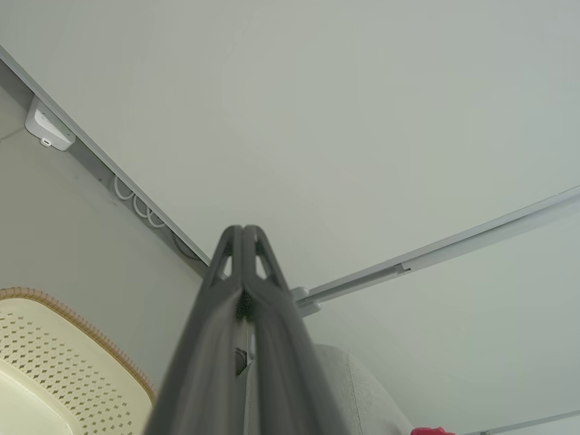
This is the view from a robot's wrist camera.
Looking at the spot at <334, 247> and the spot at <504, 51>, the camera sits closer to the spot at <504, 51>.
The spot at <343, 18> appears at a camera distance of 547 mm.
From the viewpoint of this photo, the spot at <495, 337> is 1091 mm away.
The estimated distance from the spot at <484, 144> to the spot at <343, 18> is 377 mm.
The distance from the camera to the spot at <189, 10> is 521 mm.
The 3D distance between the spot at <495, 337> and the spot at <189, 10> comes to 1207 mm.
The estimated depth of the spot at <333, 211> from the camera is 782 mm.
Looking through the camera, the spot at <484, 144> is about 697 mm away.
